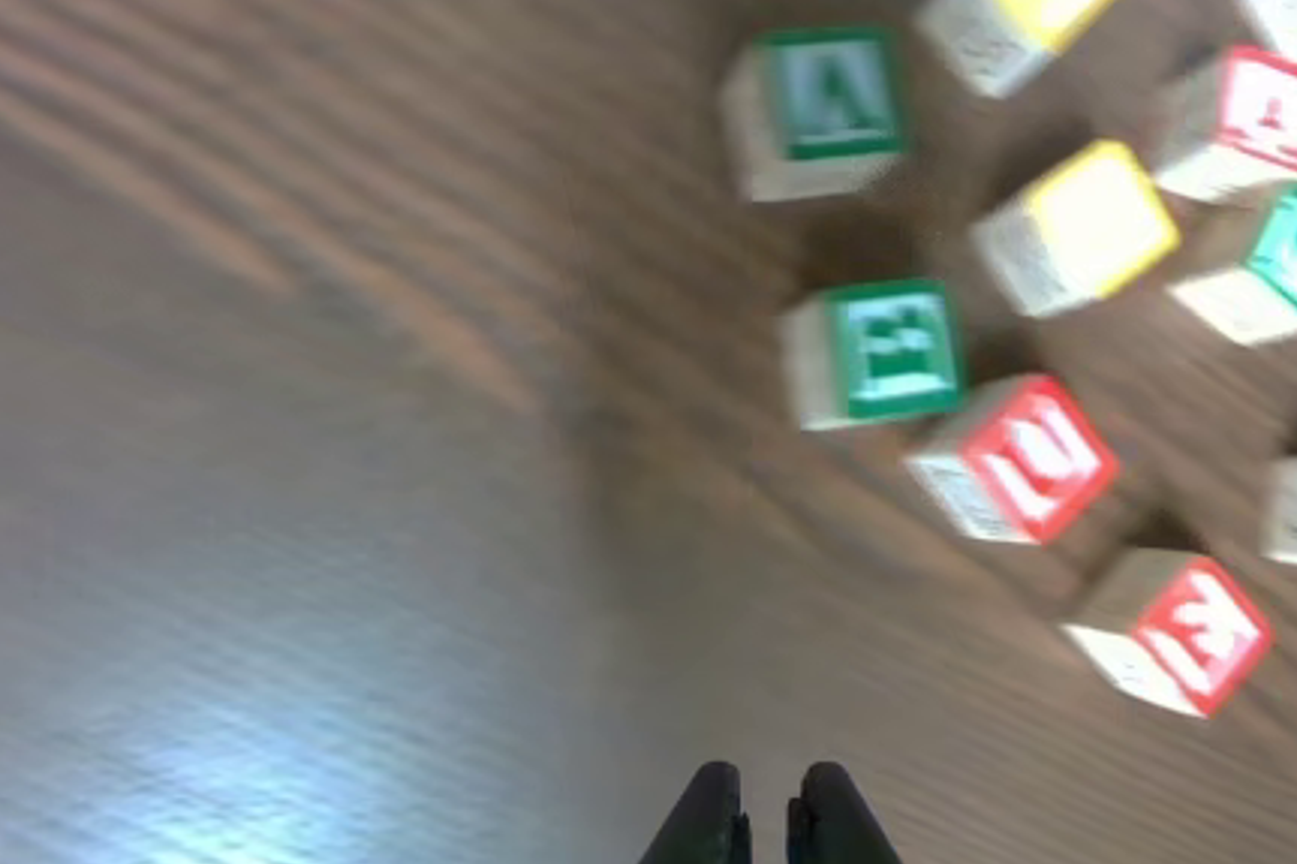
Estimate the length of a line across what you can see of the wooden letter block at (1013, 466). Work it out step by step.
Real size ≈ 4.3 cm
Endpoints: (954, 523), (1076, 407)
Size in the image = √((1076 - 954)² + (523 - 407)²) = 168 px
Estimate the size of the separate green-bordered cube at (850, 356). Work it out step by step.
Real size ≈ 4.2 cm
Endpoints: (786, 366), (956, 340)
Size in the image = √((956 - 786)² + (366 - 340)²) = 172 px
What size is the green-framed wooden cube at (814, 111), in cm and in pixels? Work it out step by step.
Real size ≈ 4.4 cm
Endpoints: (727, 123), (900, 100)
Size in the image = √((900 - 727)² + (123 - 100)²) = 175 px
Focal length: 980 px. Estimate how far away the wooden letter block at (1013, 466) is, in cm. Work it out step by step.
Depth = focal length · real size / size in the image = 980 · 4.3 / 168 = 25.1 cm
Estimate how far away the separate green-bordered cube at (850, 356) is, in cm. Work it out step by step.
Depth = focal length · real size / size in the image = 980 · 4.2 / 172 = 23.9 cm
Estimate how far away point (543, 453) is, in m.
0.23
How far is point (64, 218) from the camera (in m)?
0.21
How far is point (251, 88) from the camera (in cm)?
21.8
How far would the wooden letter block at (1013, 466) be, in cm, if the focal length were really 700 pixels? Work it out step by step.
Depth = focal length · real size / size in the image = 700 · 4.3 / 168 = 17.9 cm
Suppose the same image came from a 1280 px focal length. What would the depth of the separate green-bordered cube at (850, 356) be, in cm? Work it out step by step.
Depth = focal length · real size / size in the image = 1280 · 4.2 / 172 = 31.3 cm
